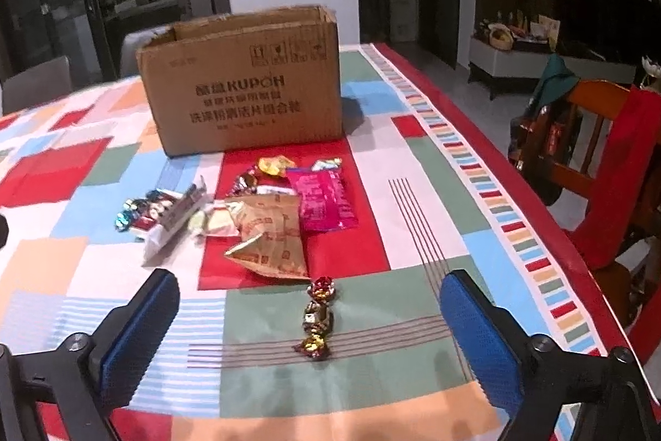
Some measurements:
Holding the camera still, in which sideways direction must the patchwork cloth at pixel x=230, y=418 be moved to be centred in the image? Answer: Right.
To reach the tan snack packet at pixel x=270, y=249, which is stationary, would the patchwork cloth at pixel x=230, y=418 move closer to the camera or farther from the camera? Answer: Farther.
Which is it for the pink packet at pixel x=324, y=210 to reach the patchwork cloth at pixel x=230, y=418: farther from the camera, or closer to it? Answer: Closer.
Does sliding the tan snack packet at pixel x=270, y=249 across to the brown cardboard box at pixel x=227, y=82 bring it closer to the camera or take it farther from the camera? Answer: Farther.
